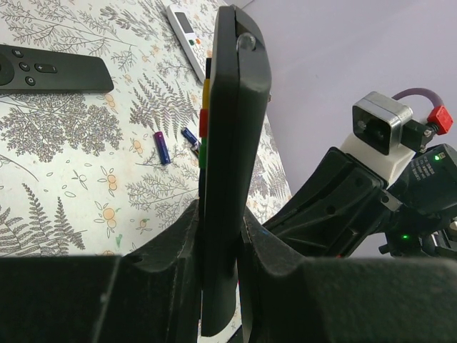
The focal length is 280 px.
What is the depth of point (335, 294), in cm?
3.1
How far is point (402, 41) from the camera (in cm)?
66.7
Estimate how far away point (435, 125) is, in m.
0.22
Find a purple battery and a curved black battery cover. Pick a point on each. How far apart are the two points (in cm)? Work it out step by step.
Purple battery: pixel (159, 138), depth: about 35.5 cm
Curved black battery cover: pixel (240, 83), depth: about 5.4 cm
Difference in the image plane: about 8.8 cm
Depth difference = 35.5 - 5.4 = 30.1 cm
Total distance = sqrt(difference in the image plane^2 + depth difference^2) = sqrt(8.8^2 + 30.1^2) = 31.4 cm
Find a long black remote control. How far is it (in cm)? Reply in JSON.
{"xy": [29, 71], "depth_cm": 22.9}
